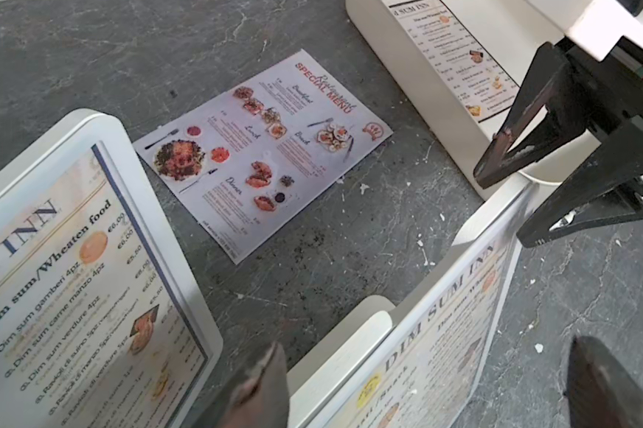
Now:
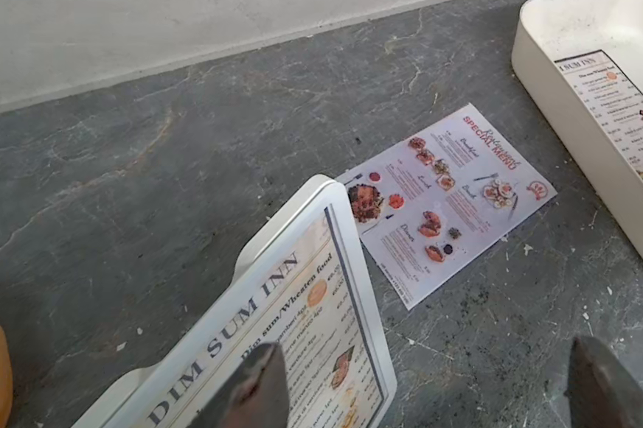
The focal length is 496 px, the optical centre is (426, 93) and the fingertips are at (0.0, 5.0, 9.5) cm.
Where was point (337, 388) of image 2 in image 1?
[139, 354]
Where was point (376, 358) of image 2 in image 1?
[190, 315]
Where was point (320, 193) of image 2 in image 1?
[83, 128]
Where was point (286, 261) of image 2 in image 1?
[38, 211]
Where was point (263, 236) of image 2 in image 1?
out of view
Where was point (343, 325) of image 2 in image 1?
[140, 283]
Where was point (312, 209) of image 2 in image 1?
[71, 147]
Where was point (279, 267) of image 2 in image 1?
[27, 219]
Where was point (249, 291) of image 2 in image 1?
out of view
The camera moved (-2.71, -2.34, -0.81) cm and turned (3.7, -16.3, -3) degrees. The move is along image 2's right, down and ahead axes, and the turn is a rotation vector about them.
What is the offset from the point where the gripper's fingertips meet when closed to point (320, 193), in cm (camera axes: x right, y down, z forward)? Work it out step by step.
Same point in image 1: (83, 128)
Lens distortion: small
With the camera's turn undone = (83, 128) rotated by (-3.7, 16.3, 3) degrees = (258, 141)
Parallax in x = 258 − 320 = -62 px
Pixels from centre = 258 − 426 = -168 px
Depth = (focal length × move right − pixels from centre × move ahead) ÷ parallax = (496 × (-2.71) − (-168) × (-0.81)) ÷ (-62) = (-1344.16 − 136.08) ÷ (-62) = -1480.24 ÷ (-62) = 23.9 cm
Right of the camera ≈ -5.1 cm
Down from the camera ≈ 4.5 cm
From the fingertips = (right, down, depth) − fingertips = (-5.1, 4.5, 23.9) − (0.0, 5.0, 9.5) = (-5.1, -0.5, 14.4) cm
Is that point where the fingertips would close? no
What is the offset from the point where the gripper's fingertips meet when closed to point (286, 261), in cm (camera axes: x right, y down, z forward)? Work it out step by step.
Same point in image 1: (38, 211)
Lens distortion: small
With the camera's turn undone = (38, 211) rotated by (-3.7, 16.3, 3) degrees = (219, 210)
Parallax in x = 219 − 286 = -67 px
Pixels from centre = 219 − 426 = -207 px
Depth = (focal length × move right − pixels from centre × move ahead) ÷ parallax = (496 × (-2.71) − (-207) × (-0.81)) ÷ (-67) = (-1344.16 − 167.67) ÷ (-67) = -1511.83 ÷ (-67) = 22.6 cm
Right of the camera ≈ -6.4 cm
Down from the camera ≈ 7.2 cm
From the fingertips = (right, down, depth) − fingertips = (-6.4, 7.2, 22.6) − (0.0, 5.0, 9.5) = (-6.4, 2.2, 13.1) cm
Is that point where the fingertips would close? no
